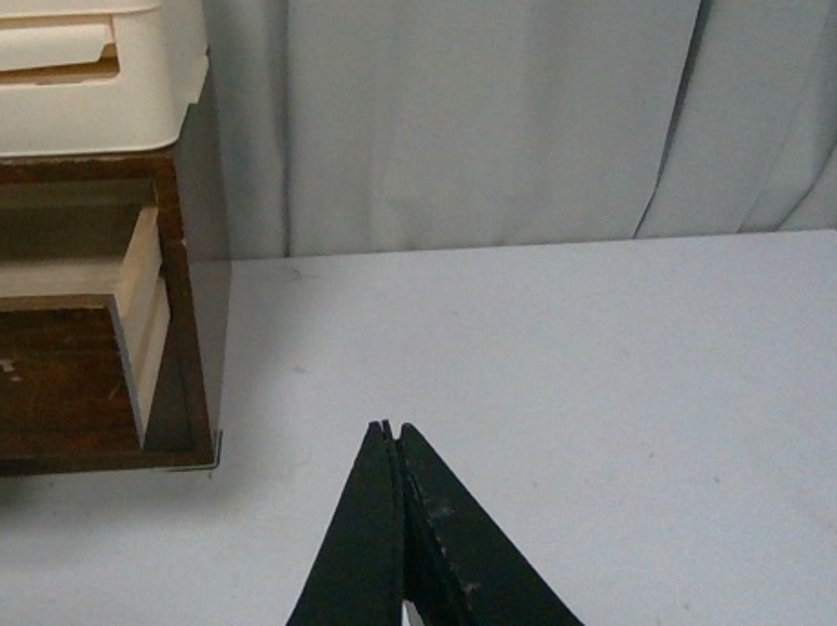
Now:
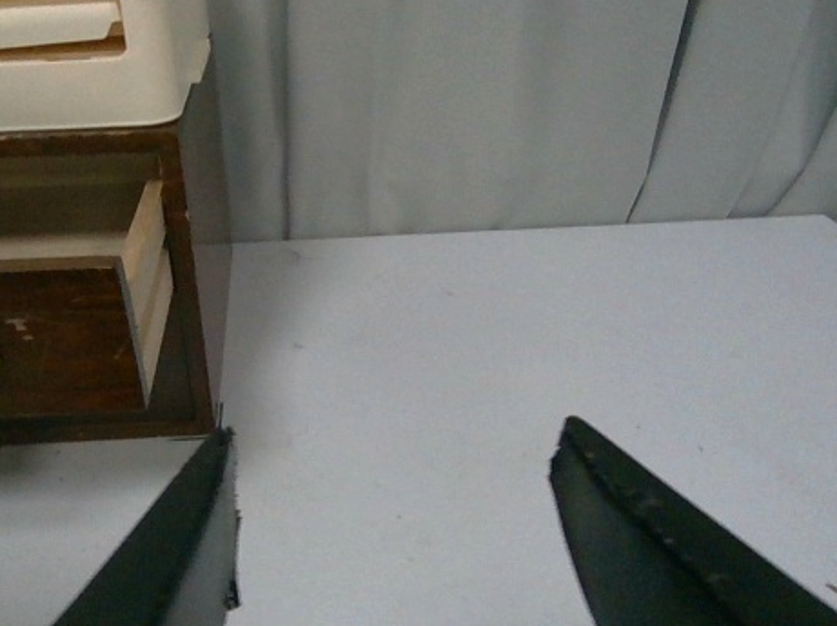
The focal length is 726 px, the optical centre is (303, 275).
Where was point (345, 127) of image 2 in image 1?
[347, 143]
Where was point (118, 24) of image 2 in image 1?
[111, 46]
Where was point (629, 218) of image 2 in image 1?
[636, 234]
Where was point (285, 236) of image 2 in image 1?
[286, 253]
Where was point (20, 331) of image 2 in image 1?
[8, 372]
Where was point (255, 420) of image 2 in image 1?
[255, 449]
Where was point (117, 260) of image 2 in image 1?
[109, 297]
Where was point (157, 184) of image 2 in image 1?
[152, 211]
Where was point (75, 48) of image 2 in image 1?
[66, 70]
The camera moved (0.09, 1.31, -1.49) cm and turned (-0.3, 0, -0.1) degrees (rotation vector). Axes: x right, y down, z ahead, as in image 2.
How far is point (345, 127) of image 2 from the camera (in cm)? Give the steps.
In image 1: (347, 143)
Lens distortion: small
Without the rotation = (347, 143) rotated by (0.3, 0, 0.1) degrees = (347, 139)
Disparity in y = 139 − 127 = 12 px
Pixels from centre = 139 − 275 = -136 px
Depth = (focal length × move down − pixels from centre × move ahead) / disparity = (726 × 1.31 − (-136) × (-1.49)) / 12 = (951.06 − 202.64) / 12 = 748.42 / 12 = 62.4 cm
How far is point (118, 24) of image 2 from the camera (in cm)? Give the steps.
In image 1: (111, 46)
Lens distortion: small
Without the rotation = (111, 46) rotated by (0.3, 0, 0.1) degrees = (111, 41)
Disparity in y = 41 − 24 = 17 px
Pixels from centre = 41 − 275 = -234 px
Depth = (focal length × move down − pixels from centre × move ahead) / disparity = (726 × 1.31 − (-234) × (-1.49)) / 17 = (951.06 − 348.66) / 17 = 602.4 / 17 = 35.4 cm
